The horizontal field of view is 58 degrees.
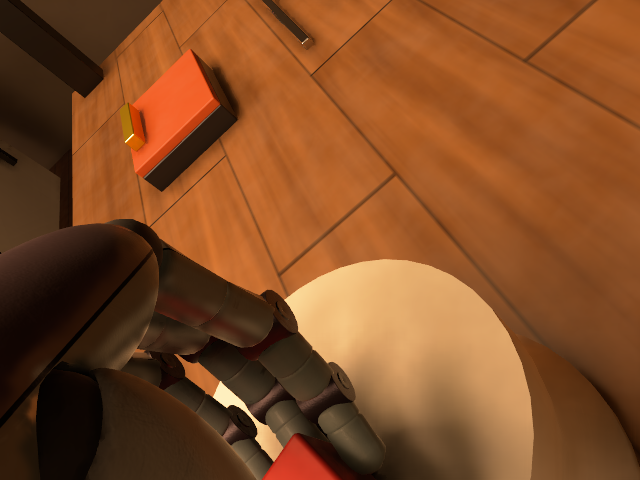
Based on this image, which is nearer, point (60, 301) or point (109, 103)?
point (60, 301)

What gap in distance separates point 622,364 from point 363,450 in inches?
6.29

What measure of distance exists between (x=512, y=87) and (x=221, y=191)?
0.961 ft

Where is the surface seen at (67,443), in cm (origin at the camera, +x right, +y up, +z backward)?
(-3.2, -2.6, -7.4)

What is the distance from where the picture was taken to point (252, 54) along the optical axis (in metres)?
0.700

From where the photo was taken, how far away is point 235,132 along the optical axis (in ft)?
2.043

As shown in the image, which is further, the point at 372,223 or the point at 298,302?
the point at 372,223

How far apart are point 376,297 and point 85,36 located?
3.616 m

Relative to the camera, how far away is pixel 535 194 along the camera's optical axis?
350mm

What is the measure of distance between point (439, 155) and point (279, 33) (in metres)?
0.351

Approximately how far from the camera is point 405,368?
0.208m

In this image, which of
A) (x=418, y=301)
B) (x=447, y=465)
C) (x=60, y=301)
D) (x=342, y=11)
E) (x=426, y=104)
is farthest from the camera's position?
(x=342, y=11)

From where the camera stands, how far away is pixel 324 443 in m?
0.186

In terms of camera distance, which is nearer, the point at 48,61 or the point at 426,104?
the point at 426,104

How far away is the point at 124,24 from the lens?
11.119ft

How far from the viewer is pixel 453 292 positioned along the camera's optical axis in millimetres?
219

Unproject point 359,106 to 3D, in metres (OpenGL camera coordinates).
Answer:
(0.035, 0.117, -0.509)

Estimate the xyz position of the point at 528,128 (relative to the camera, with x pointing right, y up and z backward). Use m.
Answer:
(0.136, 0.073, -0.380)

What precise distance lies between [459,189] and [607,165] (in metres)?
0.092

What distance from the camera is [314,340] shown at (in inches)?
9.50

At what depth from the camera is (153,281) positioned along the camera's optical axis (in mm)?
115

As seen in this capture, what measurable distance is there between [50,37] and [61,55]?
0.106ft

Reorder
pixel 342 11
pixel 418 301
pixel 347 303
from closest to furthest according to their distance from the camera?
pixel 418 301, pixel 347 303, pixel 342 11
